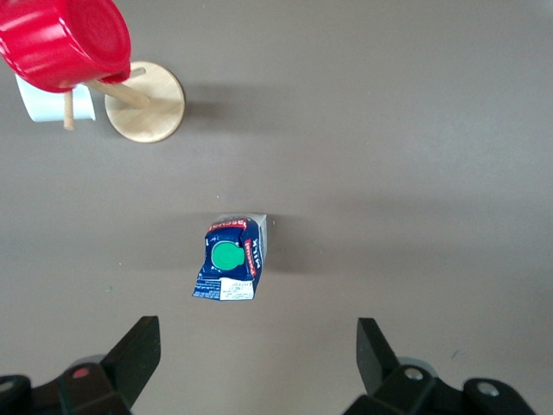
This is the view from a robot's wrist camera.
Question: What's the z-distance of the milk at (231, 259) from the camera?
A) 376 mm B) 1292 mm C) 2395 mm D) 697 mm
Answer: A) 376 mm

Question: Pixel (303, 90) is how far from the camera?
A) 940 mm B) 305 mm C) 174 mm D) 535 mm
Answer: D) 535 mm

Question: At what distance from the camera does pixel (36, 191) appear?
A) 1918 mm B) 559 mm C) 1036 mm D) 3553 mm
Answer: B) 559 mm

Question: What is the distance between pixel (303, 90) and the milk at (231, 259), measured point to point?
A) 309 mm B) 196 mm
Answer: A) 309 mm

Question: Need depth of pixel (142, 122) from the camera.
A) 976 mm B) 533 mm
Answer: B) 533 mm

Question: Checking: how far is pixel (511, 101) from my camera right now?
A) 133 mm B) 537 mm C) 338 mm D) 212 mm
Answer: B) 537 mm

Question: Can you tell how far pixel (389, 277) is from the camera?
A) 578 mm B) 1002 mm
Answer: A) 578 mm

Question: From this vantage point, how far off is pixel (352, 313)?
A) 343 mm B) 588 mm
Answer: B) 588 mm

